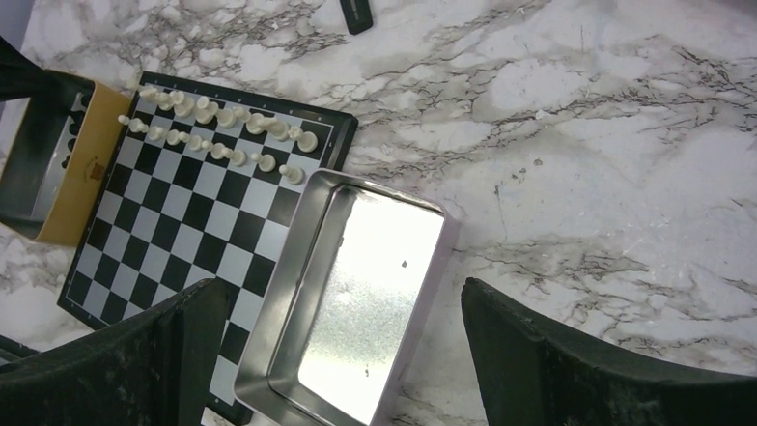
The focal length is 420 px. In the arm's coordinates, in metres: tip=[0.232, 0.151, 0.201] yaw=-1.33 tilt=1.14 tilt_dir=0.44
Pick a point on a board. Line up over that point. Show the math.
Board: at (190, 216)
Where the gripper would land: (447, 310)
Offset right in the image ≈ -0.239 m
Offset up in the image ≈ 0.095 m
Image right, in the arm's axes = (cos(yaw), sin(yaw)) = (cos(-1.33), sin(-1.33)) = (0.238, -0.971)
Image up, in the arm's axes = (-sin(yaw), cos(yaw)) = (0.971, 0.238)
Move = offset right * image right + offset up * image up = -0.239 * (0.238, -0.971) + 0.095 * (0.971, 0.238) = (0.035, 0.255) m
Target = tip + move = (0.232, 0.151) + (0.035, 0.255) = (0.267, 0.406) m
Distance to move = sqrt(0.035^2 + 0.255^2) = 0.257 m
Already lined up (within 0.02 m)? 0.257 >= 0.02, so no
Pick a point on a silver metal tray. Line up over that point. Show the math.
Silver metal tray: at (373, 236)
Where the gripper would land: (447, 310)
Offset right in the image ≈ -0.057 m
Offset up in the image ≈ 0.061 m
Image right, in the arm's axes = (cos(yaw), sin(yaw)) = (cos(-1.33), sin(-1.33)) = (0.238, -0.971)
Image up, in the arm's axes = (-sin(yaw), cos(yaw)) = (0.971, 0.238)
Move = offset right * image right + offset up * image up = -0.057 * (0.238, -0.971) + 0.061 * (0.971, 0.238) = (0.046, 0.070) m
Target = tip + move = (0.232, 0.151) + (0.046, 0.070) = (0.278, 0.221) m
Distance to move = sqrt(0.046^2 + 0.070^2) = 0.084 m
Already lined up (within 0.02 m)? 0.084 >= 0.02, so no
